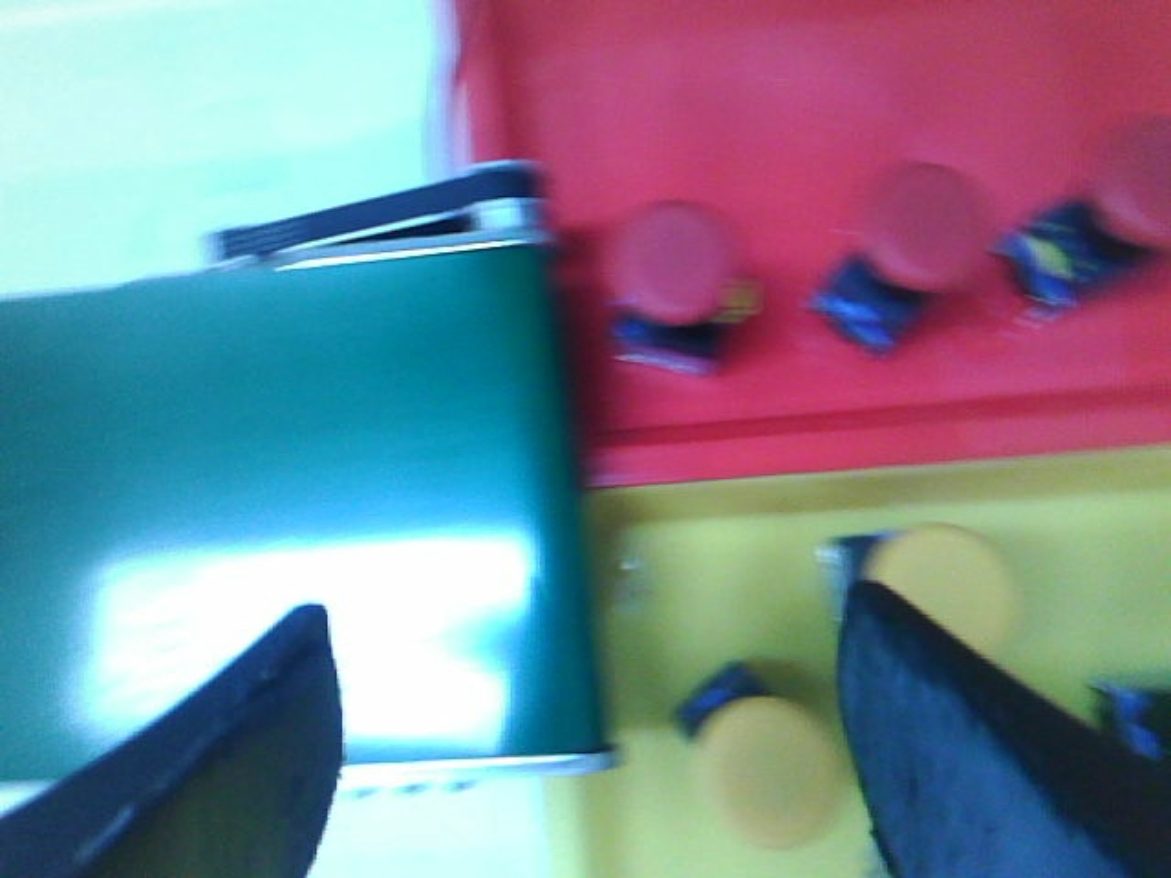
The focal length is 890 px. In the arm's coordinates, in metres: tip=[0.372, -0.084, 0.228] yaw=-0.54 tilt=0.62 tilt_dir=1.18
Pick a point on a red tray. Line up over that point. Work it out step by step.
Red tray: at (769, 110)
Going straight down, the gripper lands at: (656, 657)
Gap right in the picture: about 0.055 m
Gap up in the picture: about 0.204 m
Picture right, in the arm's axes = (cos(yaw), sin(yaw)) = (cos(-0.54), sin(-0.54)) = (0.858, -0.514)
Picture up, in the arm's axes = (-sin(yaw), cos(yaw)) = (0.514, 0.858)
Move = gap right * picture right + gap up * picture up = 0.055 * (0.858, -0.514) + 0.204 * (0.514, 0.858) = (0.152, 0.147) m
Goal = tip + move = (0.372, -0.084) + (0.152, 0.147) = (0.524, 0.063) m
Length of the move = sqrt(0.152^2 + 0.147^2) = 0.211 m
Already lined up (within 0.02 m)? 0.211 >= 0.02, so no
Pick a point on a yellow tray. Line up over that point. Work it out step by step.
Yellow tray: at (732, 551)
Going straight down, the gripper lands at: (656, 657)
Gap right in the picture: about 0.030 m
Gap up in the picture: about 0.035 m
Picture right, in the arm's axes = (cos(yaw), sin(yaw)) = (cos(-0.54), sin(-0.54)) = (0.858, -0.514)
Picture up, in the arm's axes = (-sin(yaw), cos(yaw)) = (0.514, 0.858)
Move = gap right * picture right + gap up * picture up = 0.030 * (0.858, -0.514) + 0.035 * (0.514, 0.858) = (0.044, 0.015) m
Goal = tip + move = (0.372, -0.084) + (0.044, 0.015) = (0.416, -0.069) m
Length of the move = sqrt(0.044^2 + 0.015^2) = 0.046 m
Already lined up (within 0.02 m)? 0.046 >= 0.02, so no
